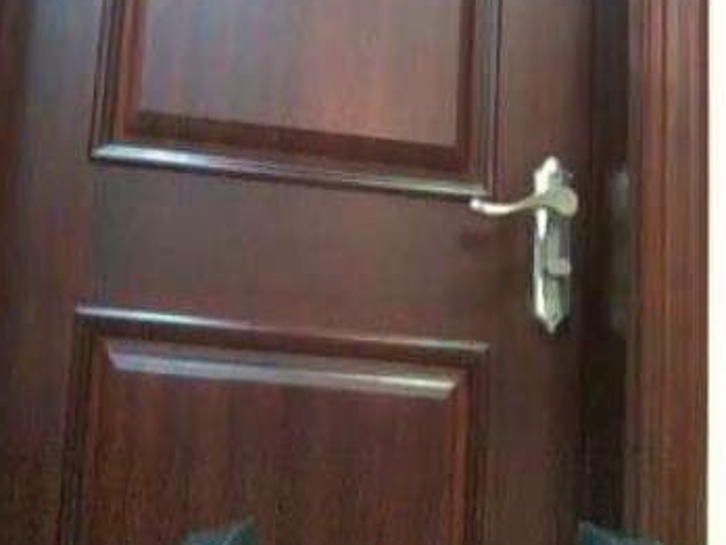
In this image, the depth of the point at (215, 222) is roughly 28 inches.
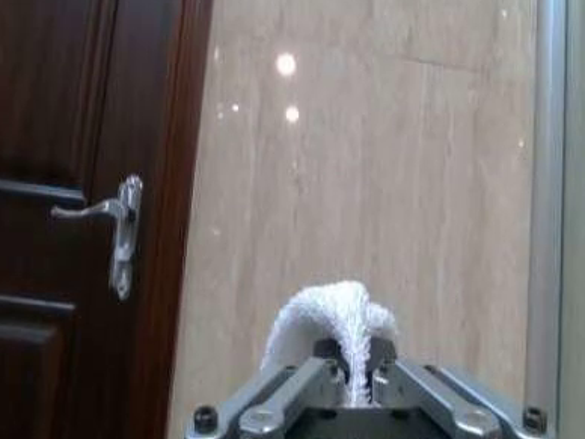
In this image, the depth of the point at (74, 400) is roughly 30 inches.
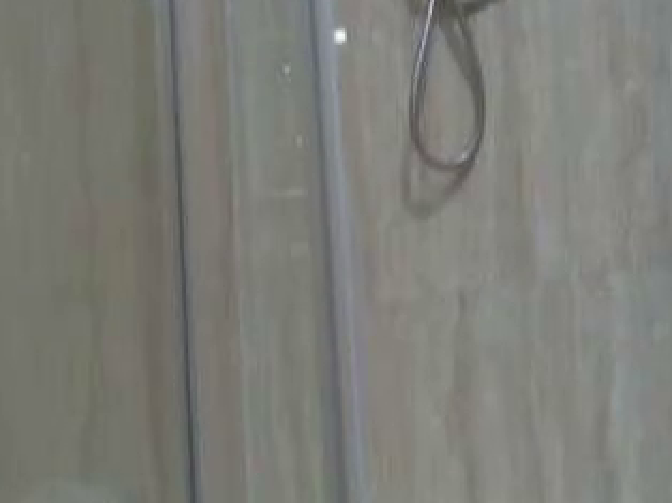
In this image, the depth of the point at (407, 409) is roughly 46 inches.
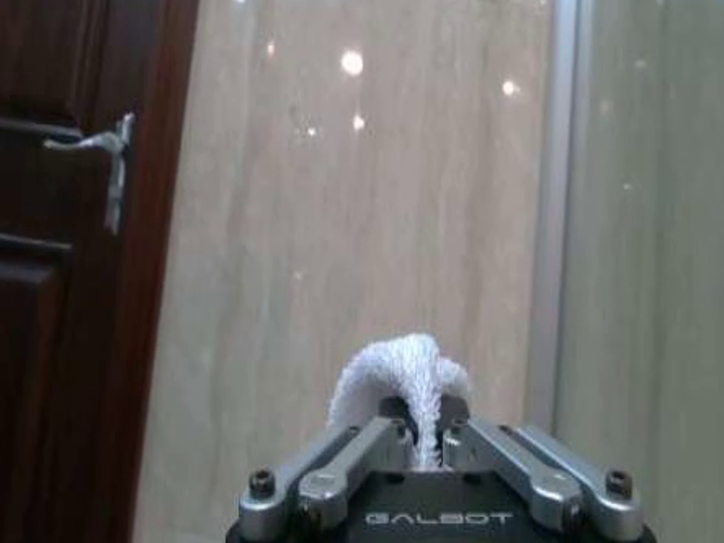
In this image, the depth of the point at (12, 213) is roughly 32 inches.
